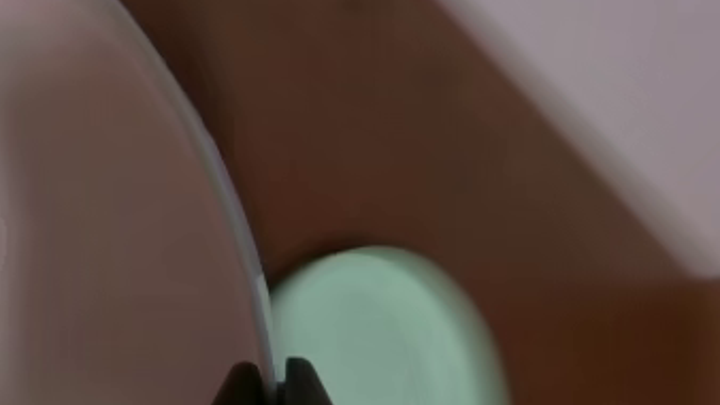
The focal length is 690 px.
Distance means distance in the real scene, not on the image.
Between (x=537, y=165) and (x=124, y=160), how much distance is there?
569 mm

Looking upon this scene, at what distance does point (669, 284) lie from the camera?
783 mm

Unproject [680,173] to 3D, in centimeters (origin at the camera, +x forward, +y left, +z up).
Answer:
(65.3, -27.9, 2.7)

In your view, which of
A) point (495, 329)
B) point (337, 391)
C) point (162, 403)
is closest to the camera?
point (162, 403)

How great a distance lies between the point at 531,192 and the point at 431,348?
22.9 centimetres

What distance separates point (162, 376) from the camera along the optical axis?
11.7 cm

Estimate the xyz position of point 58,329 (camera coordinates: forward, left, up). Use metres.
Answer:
(0.124, 0.056, -0.024)

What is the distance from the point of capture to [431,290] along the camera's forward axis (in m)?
0.48

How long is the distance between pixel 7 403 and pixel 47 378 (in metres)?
0.01

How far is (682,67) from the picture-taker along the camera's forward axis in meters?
0.55

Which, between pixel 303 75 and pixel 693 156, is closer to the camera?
pixel 303 75

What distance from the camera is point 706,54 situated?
0.54 metres

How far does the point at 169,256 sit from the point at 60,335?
3.0 cm

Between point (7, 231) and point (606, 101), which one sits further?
point (606, 101)

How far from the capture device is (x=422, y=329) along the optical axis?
1.478 feet

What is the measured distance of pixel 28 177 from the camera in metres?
0.12

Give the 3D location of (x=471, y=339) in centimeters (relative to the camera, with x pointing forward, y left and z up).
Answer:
(50.3, -7.6, -9.5)

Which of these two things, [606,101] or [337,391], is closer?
[337,391]

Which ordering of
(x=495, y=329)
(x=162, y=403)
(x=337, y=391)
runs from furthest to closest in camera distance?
(x=495, y=329)
(x=337, y=391)
(x=162, y=403)

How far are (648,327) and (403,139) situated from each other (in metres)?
0.38

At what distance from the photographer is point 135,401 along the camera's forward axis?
119 mm

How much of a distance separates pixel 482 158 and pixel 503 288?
4.15 inches

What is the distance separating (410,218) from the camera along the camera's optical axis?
0.50 meters
